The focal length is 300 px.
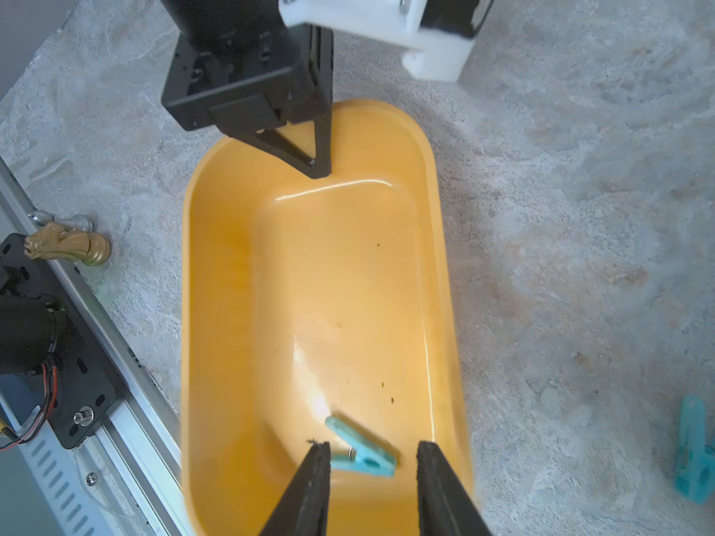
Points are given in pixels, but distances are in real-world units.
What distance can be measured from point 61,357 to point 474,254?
1.224ft

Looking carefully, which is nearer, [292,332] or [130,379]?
[292,332]

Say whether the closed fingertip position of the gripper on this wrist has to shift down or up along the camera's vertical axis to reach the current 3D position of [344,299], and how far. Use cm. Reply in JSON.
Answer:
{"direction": "up", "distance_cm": 3.2}

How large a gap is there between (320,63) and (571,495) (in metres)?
0.28

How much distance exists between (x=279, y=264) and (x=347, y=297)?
65 mm

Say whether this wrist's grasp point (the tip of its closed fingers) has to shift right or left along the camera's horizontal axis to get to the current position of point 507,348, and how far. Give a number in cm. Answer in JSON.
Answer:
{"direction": "right", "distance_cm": 10.1}

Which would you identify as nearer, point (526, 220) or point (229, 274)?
point (526, 220)

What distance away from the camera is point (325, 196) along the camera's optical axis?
0.25 metres

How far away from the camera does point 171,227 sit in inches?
11.52

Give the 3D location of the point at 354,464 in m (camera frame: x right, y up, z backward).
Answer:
(-0.002, -0.133, -0.212)

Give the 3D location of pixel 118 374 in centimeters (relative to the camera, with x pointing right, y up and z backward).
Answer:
(-21.5, -9.0, -27.9)

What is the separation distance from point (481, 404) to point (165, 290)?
283mm

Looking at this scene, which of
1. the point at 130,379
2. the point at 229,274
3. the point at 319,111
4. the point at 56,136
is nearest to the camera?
the point at 319,111

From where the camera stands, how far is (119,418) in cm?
27.4

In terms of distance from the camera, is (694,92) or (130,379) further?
(130,379)

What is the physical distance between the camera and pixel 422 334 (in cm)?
21.7

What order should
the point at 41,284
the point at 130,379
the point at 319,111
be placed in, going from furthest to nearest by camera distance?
the point at 41,284 → the point at 130,379 → the point at 319,111

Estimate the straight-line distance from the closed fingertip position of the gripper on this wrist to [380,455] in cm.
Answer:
13.5

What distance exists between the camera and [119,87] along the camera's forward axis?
339 millimetres

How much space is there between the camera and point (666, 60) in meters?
0.21

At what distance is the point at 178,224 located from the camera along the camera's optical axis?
29.1 centimetres

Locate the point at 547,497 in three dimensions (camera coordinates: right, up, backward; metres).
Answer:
(0.126, -0.141, -0.185)

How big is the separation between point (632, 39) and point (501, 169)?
0.410ft

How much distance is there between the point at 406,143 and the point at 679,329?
209mm

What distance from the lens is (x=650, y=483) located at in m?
0.17

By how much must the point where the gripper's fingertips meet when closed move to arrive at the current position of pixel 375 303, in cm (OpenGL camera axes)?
(0.8, 3.0, -13.7)

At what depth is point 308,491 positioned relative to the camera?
70 mm
